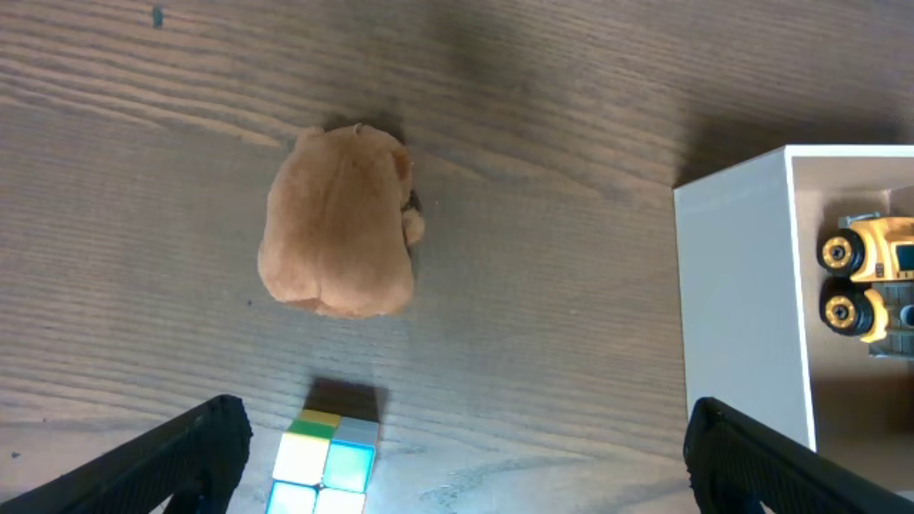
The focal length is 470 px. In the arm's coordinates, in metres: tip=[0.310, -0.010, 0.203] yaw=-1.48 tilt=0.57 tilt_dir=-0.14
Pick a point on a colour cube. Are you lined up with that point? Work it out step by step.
Colour cube: at (324, 459)
Where the gripper would land: (411, 341)
Gap right in the picture ≈ -0.049 m
Gap up in the picture ≈ -0.060 m
Picture right, in the arm's axes = (cos(yaw), sin(yaw)) = (cos(-1.48), sin(-1.48)) = (0.091, -0.996)
Picture up, in the arm's axes = (-sin(yaw), cos(yaw)) = (0.996, 0.091)
Move = gap right * picture right + gap up * picture up = -0.049 * (0.091, -0.996) + (-0.060) * (0.996, 0.091) = (-0.064, 0.043) m
Target = tip + move = (0.310, -0.010) + (-0.064, 0.043) = (0.246, 0.033) m
Distance to move = sqrt((-0.064)^2 + 0.043^2) = 0.077 m
Lined up (within 0.02 m)? 0.077 >= 0.02, so no
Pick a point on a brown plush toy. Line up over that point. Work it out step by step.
Brown plush toy: at (344, 220)
Where the gripper would land: (411, 341)
Gap right in the picture ≈ -0.038 m
Gap up in the picture ≈ 0.065 m
Picture right, in the arm's axes = (cos(yaw), sin(yaw)) = (cos(-1.48), sin(-1.48)) = (0.091, -0.996)
Picture up, in the arm's axes = (-sin(yaw), cos(yaw)) = (0.996, 0.091)
Move = gap right * picture right + gap up * picture up = -0.038 * (0.091, -0.996) + 0.065 * (0.996, 0.091) = (0.061, 0.044) m
Target = tip + move = (0.310, -0.010) + (0.061, 0.044) = (0.371, 0.034) m
Distance to move = sqrt(0.061^2 + 0.044^2) = 0.075 m
Lined up before the move (within 0.02 m)? 0.075 >= 0.02, so no
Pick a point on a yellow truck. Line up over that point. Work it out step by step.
Yellow truck: at (867, 252)
Where the gripper would land: (411, 341)
Gap right in the picture ≈ 0.305 m
Gap up in the picture ≈ 0.064 m
Picture right, in the arm's axes = (cos(yaw), sin(yaw)) = (cos(-1.48), sin(-1.48)) = (0.091, -0.996)
Picture up, in the arm's axes = (-sin(yaw), cos(yaw)) = (0.996, 0.091)
Move = gap right * picture right + gap up * picture up = 0.305 * (0.091, -0.996) + 0.064 * (0.996, 0.091) = (0.091, -0.298) m
Target = tip + move = (0.310, -0.010) + (0.091, -0.298) = (0.401, -0.308) m
Distance to move = sqrt(0.091^2 + (-0.298)^2) = 0.312 m
Lined up before the move (within 0.02 m)? 0.312 >= 0.02, so no
